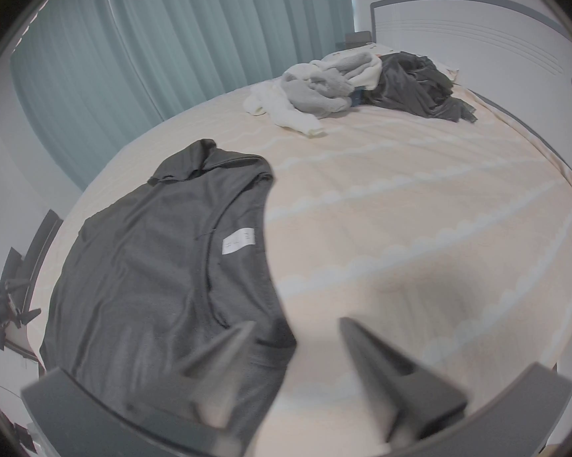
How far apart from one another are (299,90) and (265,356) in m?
0.385

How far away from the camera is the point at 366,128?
0.804 feet

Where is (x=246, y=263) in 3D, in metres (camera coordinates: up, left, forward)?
(-0.030, 0.034, 0.144)

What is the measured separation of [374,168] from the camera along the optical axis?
0.180 meters

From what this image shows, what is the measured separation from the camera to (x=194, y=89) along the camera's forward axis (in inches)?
41.67

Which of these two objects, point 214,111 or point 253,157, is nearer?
point 253,157

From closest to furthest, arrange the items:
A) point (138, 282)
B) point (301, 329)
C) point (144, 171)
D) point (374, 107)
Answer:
point (301, 329)
point (138, 282)
point (374, 107)
point (144, 171)

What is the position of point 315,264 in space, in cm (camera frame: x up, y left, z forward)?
(-2.8, -2.3, 13.1)

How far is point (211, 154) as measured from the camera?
26.4 cm

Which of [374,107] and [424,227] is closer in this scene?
[424,227]

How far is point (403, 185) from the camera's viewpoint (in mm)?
157

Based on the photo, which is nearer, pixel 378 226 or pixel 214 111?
pixel 378 226

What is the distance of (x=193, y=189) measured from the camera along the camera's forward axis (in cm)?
22.7

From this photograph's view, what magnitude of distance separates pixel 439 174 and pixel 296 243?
190 mm

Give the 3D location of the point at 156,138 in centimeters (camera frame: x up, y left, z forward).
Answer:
(40.9, 58.8, 61.6)

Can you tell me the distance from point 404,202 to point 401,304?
9.8 cm

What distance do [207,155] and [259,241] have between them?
0.204 meters

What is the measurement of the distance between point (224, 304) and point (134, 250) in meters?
0.174

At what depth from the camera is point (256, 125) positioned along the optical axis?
1.093ft

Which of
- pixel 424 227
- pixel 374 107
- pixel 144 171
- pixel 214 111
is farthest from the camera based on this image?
pixel 214 111

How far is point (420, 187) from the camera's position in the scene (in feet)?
0.493

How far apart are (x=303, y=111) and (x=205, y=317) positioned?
1.172 ft

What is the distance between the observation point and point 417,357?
7.4cm
